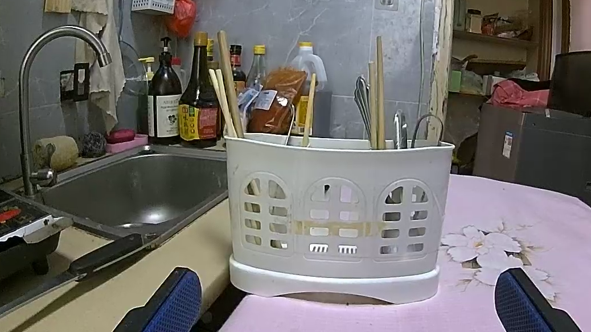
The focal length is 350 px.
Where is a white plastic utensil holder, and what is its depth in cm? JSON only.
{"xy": [328, 215], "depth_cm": 25.5}
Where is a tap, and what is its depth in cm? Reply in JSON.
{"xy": [44, 176], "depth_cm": 38.8}
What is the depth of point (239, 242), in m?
0.277
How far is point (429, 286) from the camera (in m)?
0.278
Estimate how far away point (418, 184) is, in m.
0.256
